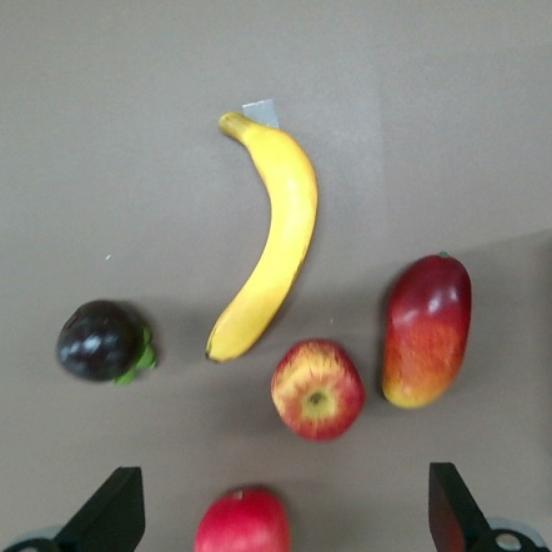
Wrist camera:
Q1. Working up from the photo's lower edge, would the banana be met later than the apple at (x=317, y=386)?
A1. yes

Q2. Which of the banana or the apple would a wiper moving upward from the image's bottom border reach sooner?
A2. the apple

